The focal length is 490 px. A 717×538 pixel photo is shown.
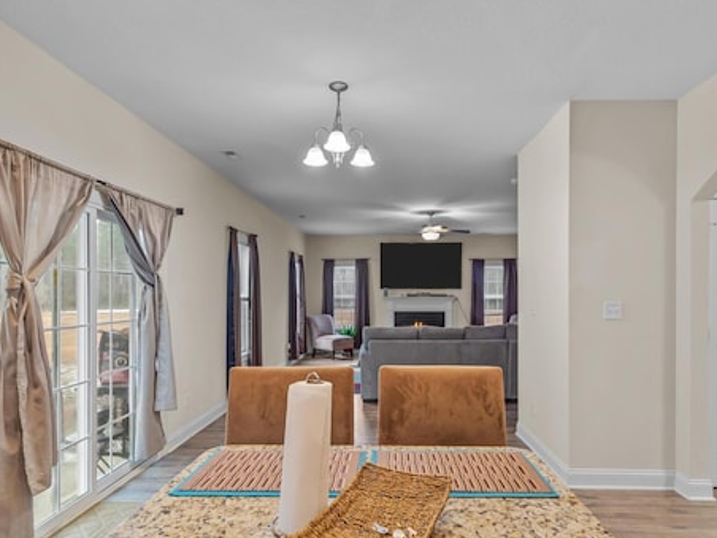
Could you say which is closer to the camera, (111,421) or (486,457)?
(486,457)

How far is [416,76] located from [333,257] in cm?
752

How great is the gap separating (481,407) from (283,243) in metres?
6.82

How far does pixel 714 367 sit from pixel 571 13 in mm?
2443

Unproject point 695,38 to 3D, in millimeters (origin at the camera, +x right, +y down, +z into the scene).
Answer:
(1661, -1128, 2430)

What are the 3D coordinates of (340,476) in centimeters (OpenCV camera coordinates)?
(-5, 53, 123)

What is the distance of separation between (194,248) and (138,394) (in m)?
1.43

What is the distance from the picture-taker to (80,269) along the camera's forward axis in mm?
3042

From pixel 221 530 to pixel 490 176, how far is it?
4929mm

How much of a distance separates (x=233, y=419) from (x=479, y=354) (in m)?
4.31

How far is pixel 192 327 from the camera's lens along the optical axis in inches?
175

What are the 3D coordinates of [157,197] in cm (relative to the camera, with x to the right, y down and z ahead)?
(-154, -54, 385)

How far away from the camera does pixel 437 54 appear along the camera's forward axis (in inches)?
102

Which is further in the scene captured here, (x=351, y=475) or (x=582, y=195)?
(x=582, y=195)

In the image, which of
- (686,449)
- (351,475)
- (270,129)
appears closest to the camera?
(351,475)

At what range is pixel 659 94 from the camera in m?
3.12

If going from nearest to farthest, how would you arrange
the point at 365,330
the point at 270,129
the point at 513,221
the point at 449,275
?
1. the point at 270,129
2. the point at 365,330
3. the point at 513,221
4. the point at 449,275

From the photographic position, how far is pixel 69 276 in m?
2.94

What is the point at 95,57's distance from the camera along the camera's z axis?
2672 mm

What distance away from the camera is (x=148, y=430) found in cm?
354

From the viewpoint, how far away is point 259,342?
635 centimetres

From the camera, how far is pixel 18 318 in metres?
2.25

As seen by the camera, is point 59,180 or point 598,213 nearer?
point 59,180
